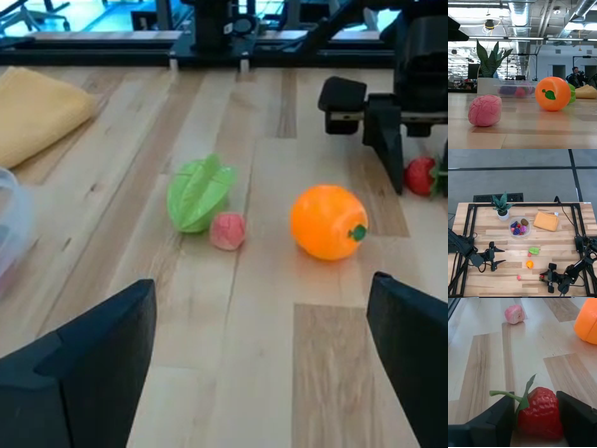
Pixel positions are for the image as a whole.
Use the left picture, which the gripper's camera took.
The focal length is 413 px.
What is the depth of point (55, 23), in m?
3.57
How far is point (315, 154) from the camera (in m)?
0.43
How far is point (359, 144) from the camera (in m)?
0.45
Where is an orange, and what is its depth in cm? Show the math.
Position in the image: (327, 222)
Edges: (289, 222), (367, 222)
Size in the image = 367 - 289 = 78 px
Real size ≈ 5.5 cm
Depth = focal length · real size / size in the image = 413 · 5.5 / 78 = 29.1 cm
